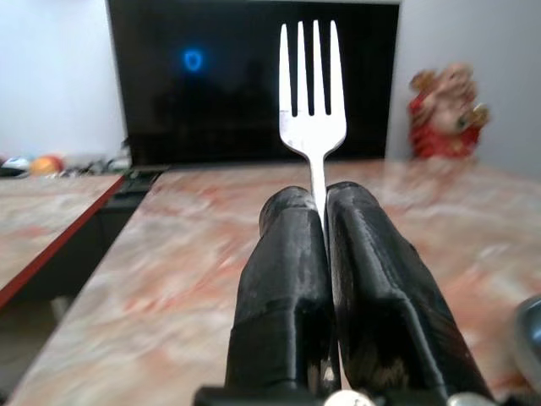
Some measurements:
[INFO] pixel (x=51, y=384) z distance from camera: 10.8in
[INFO] pixel (x=520, y=281) z distance from camera: 15.7in
[INFO] pixel (x=439, y=269) z distance from camera: 16.8in
[INFO] pixel (x=319, y=183) z distance from camera: 4.1in
[INFO] pixel (x=151, y=352) z distance from camera: 12.0in
[INFO] pixel (x=150, y=266) z distance from camera: 17.6in
[INFO] pixel (x=215, y=277) camera range: 16.5in
